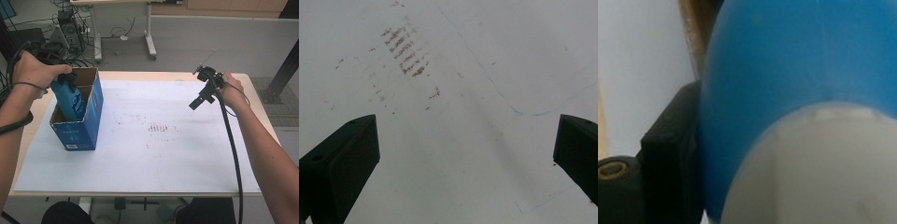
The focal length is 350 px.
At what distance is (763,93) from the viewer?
2.82 inches

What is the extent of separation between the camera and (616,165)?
0.246 ft

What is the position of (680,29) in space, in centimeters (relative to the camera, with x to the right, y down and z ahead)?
(-6.2, -7.6, 32.2)

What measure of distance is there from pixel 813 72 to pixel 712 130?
2.6 cm

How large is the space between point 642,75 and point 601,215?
289mm

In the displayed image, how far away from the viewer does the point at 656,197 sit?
0.078 m

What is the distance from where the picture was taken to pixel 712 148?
79 millimetres

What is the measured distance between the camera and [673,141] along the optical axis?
7.4 centimetres

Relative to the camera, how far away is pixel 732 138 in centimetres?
7.4

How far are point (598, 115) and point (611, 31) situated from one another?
8.6cm

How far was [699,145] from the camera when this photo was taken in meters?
0.084

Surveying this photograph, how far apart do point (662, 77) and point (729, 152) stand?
0.895 ft

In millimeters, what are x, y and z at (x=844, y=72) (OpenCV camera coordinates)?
(20, -8, 69)

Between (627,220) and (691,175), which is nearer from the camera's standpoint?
(627,220)

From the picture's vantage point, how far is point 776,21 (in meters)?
0.076

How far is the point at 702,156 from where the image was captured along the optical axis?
83 mm

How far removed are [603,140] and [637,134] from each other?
4.0 cm

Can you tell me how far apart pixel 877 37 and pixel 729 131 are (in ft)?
0.125

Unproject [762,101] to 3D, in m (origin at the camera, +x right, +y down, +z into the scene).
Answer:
(0.003, -0.002, 0.071)
